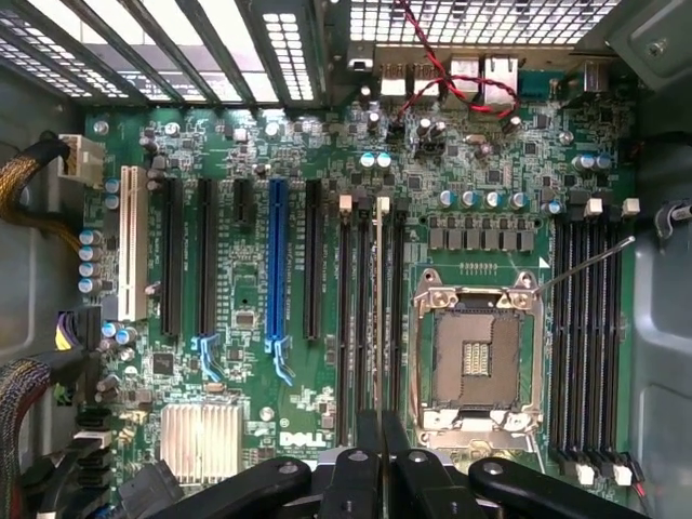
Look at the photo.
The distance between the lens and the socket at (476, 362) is 0.246 metres.
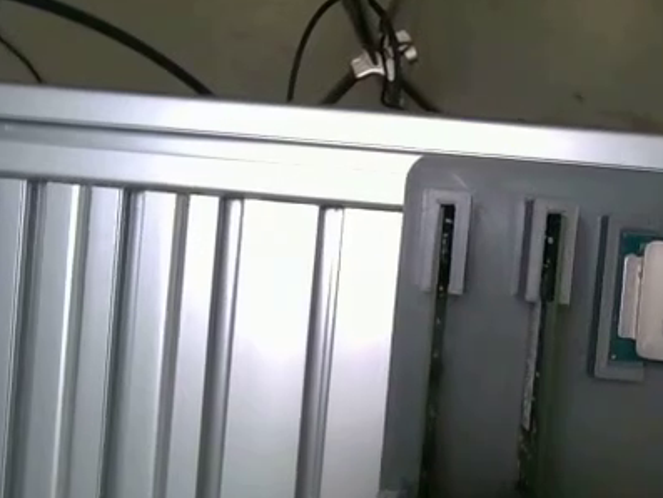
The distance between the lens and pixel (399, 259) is 0.248 metres.
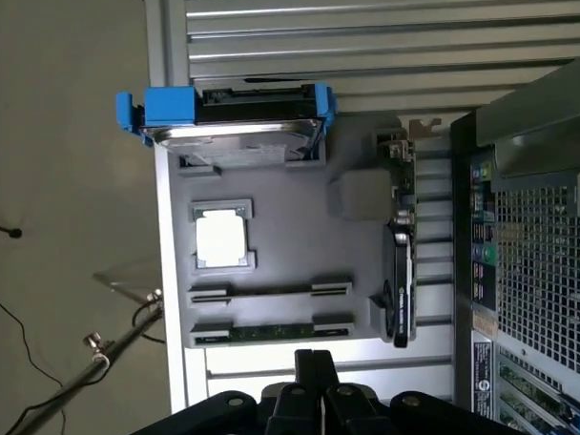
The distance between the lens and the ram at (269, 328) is 0.346 metres.
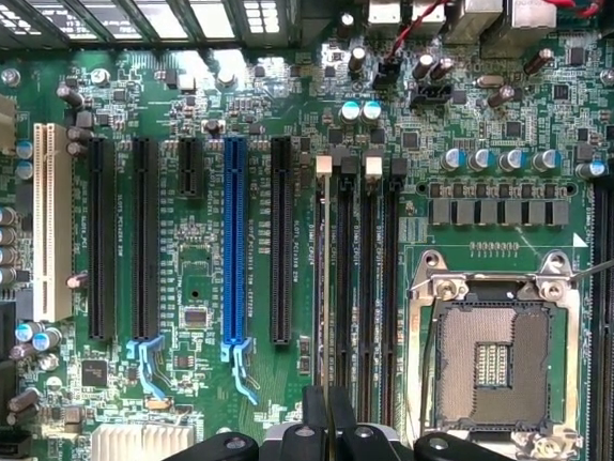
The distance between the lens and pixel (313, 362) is 0.190 metres.
